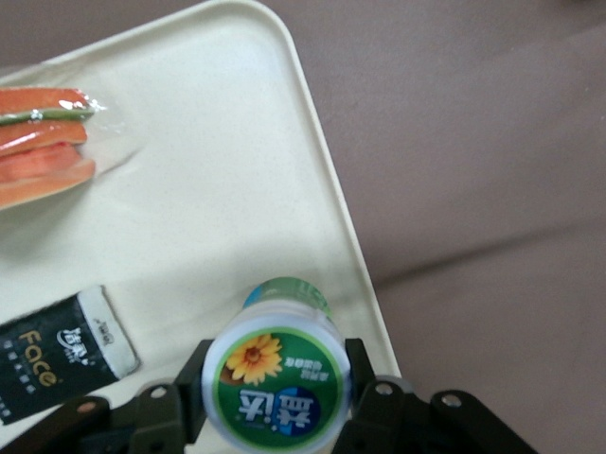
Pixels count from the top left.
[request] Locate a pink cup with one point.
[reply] This photo doesn't show any pink cup.
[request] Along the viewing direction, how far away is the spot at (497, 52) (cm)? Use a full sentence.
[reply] Relative to the camera, the spot at (497, 52) sits at a depth of 20.0 centimetres.
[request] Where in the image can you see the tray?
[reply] (227, 141)
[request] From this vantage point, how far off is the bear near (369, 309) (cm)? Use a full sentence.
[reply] No bear in view, so I can't say.
